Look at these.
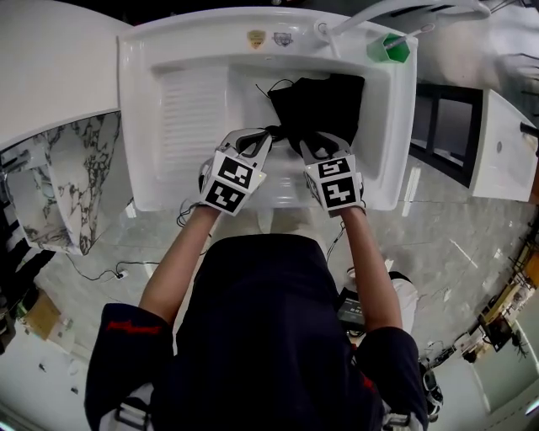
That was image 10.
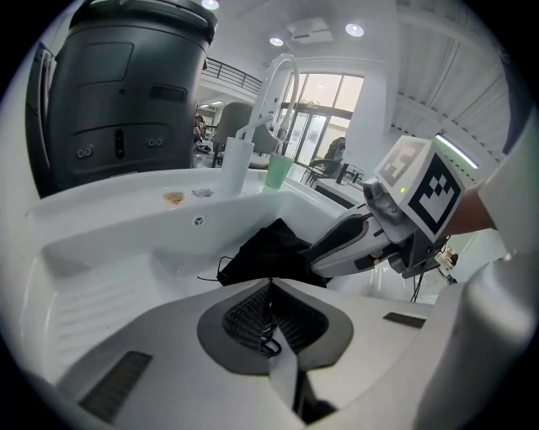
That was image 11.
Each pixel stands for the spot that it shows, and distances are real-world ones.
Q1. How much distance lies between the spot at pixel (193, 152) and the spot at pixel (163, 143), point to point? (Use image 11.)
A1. 0.156 m

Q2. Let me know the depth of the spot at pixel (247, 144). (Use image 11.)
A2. 0.218 m

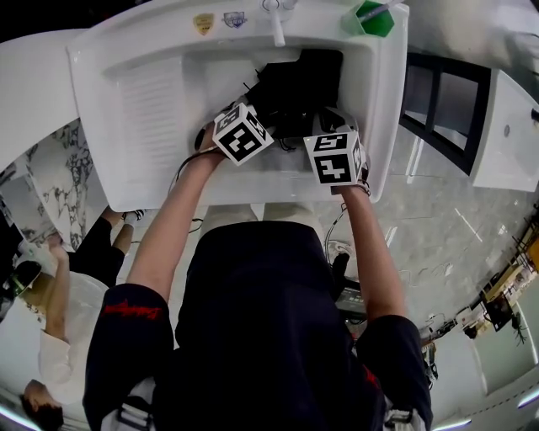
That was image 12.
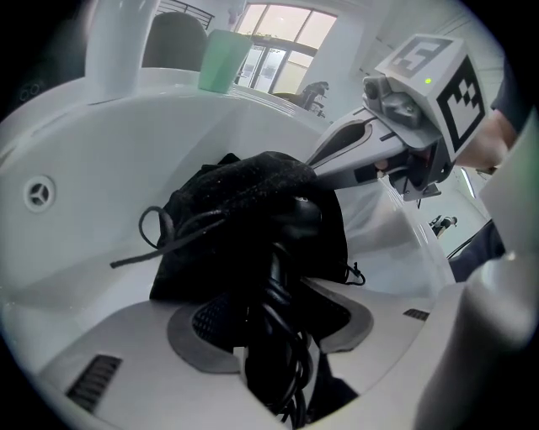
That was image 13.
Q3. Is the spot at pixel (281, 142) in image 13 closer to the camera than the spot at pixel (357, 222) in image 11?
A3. No

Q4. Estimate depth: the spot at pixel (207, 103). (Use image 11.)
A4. 4.069 m

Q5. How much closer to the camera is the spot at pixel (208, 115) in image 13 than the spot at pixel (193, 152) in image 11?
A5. 0.335 m

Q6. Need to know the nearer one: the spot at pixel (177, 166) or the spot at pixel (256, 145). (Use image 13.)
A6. The spot at pixel (177, 166)

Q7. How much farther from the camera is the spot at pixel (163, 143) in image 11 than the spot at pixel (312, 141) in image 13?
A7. 0.138 m

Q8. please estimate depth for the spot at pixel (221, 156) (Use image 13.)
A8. 0.206 m

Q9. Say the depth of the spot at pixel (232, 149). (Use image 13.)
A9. 0.220 m

